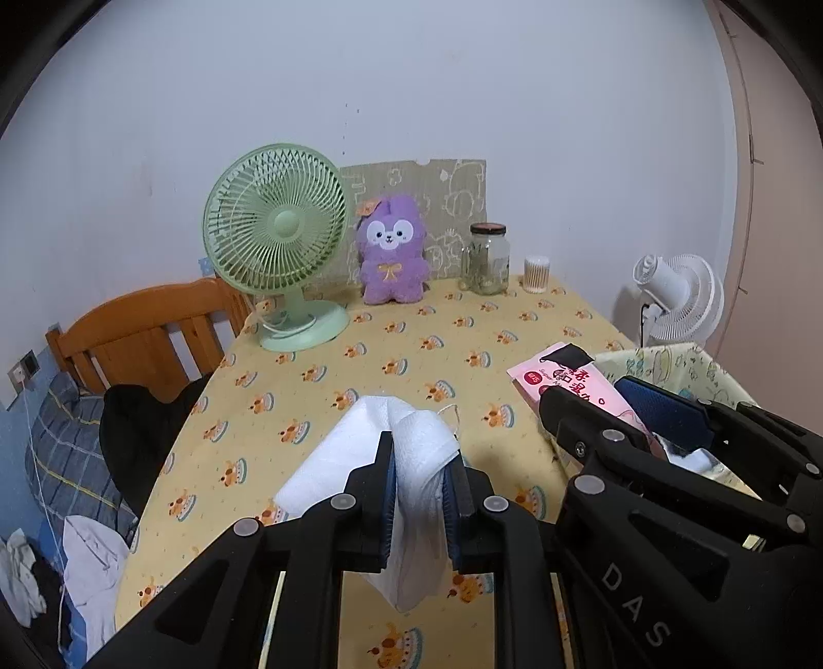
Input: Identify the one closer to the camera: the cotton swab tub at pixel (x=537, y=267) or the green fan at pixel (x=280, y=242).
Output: the green fan
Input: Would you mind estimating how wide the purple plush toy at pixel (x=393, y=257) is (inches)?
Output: ~5 in
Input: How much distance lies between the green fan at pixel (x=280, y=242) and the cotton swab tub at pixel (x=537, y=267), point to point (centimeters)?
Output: ~49 cm
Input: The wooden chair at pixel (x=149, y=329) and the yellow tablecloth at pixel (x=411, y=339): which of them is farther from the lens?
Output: the wooden chair
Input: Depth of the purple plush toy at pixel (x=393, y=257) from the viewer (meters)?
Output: ~0.58 m
